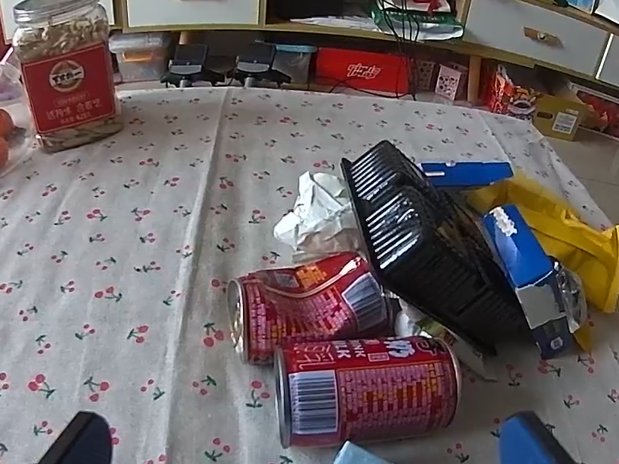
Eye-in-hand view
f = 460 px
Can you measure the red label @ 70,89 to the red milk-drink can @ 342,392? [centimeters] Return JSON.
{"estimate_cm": 35.9}

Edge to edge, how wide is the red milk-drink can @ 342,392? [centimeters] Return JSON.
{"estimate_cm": 4.8}

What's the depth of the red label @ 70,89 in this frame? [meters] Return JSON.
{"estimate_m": 0.357}

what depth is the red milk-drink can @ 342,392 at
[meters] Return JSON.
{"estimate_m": 0.201}

